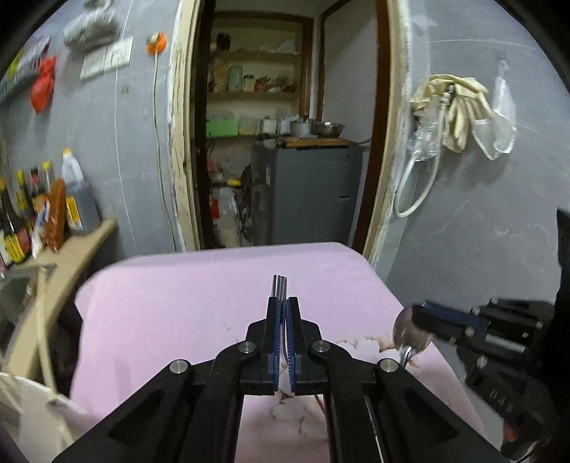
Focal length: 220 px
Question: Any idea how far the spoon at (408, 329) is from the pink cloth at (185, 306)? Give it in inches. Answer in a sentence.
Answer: In the real scene, the spoon at (408, 329) and the pink cloth at (185, 306) are separated by 10.9 inches, point to point.

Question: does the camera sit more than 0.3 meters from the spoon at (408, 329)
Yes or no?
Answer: no

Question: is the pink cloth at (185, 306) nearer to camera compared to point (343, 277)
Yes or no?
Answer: yes

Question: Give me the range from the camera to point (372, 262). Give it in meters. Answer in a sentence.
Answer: Looking through the camera, point (372, 262) is about 0.906 meters away.

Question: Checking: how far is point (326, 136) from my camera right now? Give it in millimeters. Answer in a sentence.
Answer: The range from the camera to point (326, 136) is 1070 millimeters.

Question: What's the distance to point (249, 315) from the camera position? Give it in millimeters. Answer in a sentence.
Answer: The camera sees point (249, 315) at a depth of 292 millimeters.

